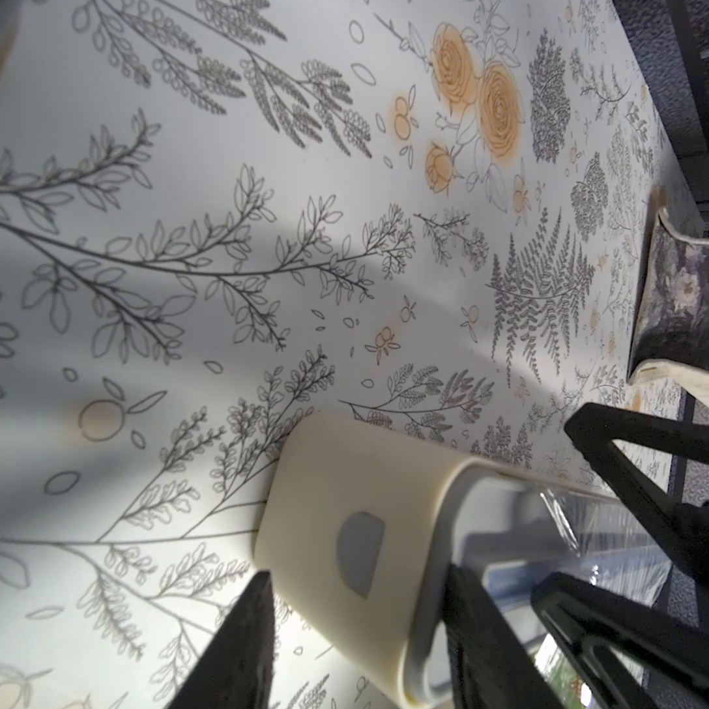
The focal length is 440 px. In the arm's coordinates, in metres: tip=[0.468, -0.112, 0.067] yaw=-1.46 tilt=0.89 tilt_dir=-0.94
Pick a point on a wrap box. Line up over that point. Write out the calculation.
Wrap box: pixel (348, 493)
Spot straight below the gripper: (240, 518)
Offset right in the image ≈ 0.010 m
Offset up in the image ≈ 0.013 m
Image right, in the arm's axes = (cos(yaw), sin(yaw)) = (cos(-1.46), sin(-1.46)) = (0.111, -0.994)
Image up, in the arm's axes = (-sin(yaw), cos(yaw)) = (0.994, 0.111)
Move = offset right × image right + offset up × image up = 0.010 × (0.111, -0.994) + 0.013 × (0.994, 0.111) = (0.014, -0.008) m
Goal = tip + move = (0.468, -0.112) + (0.014, -0.008) = (0.482, -0.120) m
Distance to move = √(0.014² + (-0.008)²) = 0.016 m
Lined up before the move (within 0.02 m)? 0.016 < 0.02, so yes
